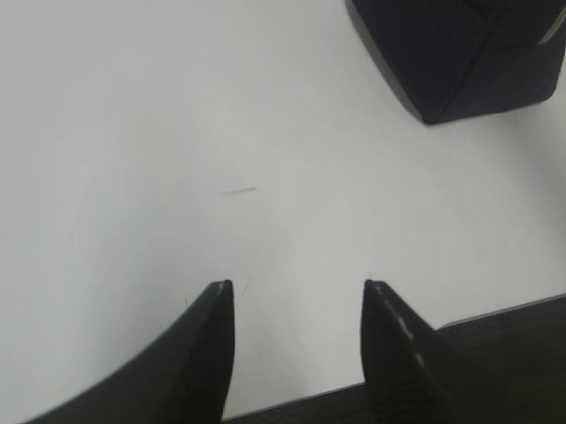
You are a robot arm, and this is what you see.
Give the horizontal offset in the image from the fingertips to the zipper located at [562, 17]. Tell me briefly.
22.5 centimeters to the right to line up with the zipper located at [562, 17].
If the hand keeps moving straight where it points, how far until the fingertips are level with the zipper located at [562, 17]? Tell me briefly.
28.8 centimeters forward.
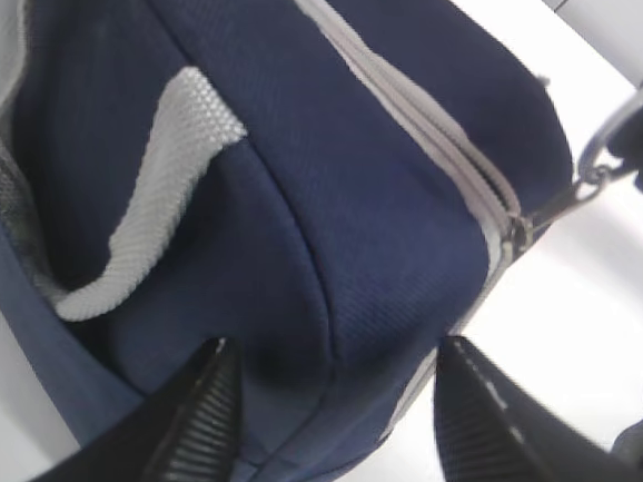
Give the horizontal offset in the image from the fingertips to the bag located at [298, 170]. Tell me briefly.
0.6 centimeters to the left to line up with the bag located at [298, 170].
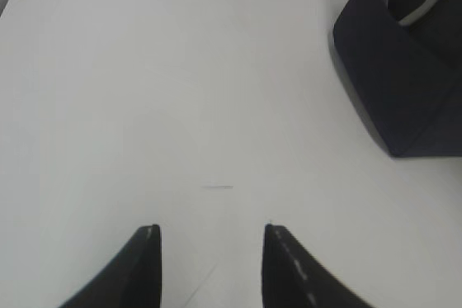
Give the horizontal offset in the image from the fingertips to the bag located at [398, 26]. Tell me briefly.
19.9 centimeters to the right to line up with the bag located at [398, 26].
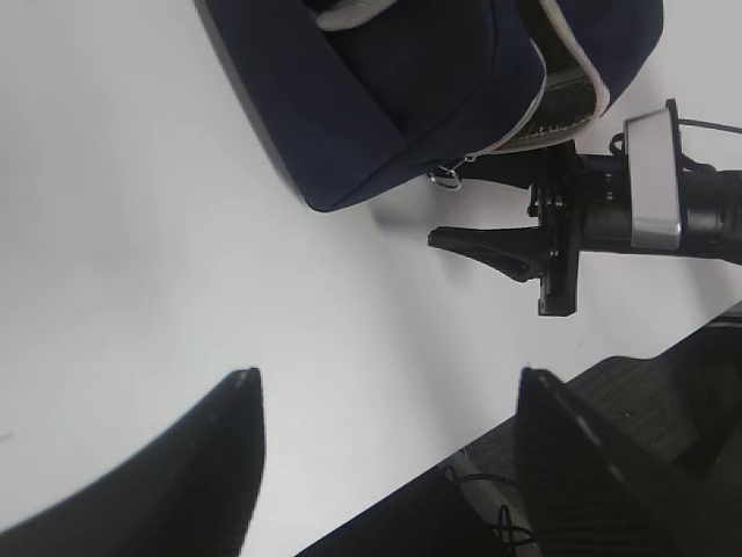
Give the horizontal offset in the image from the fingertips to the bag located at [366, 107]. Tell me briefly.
0.6 centimeters to the left to line up with the bag located at [366, 107].
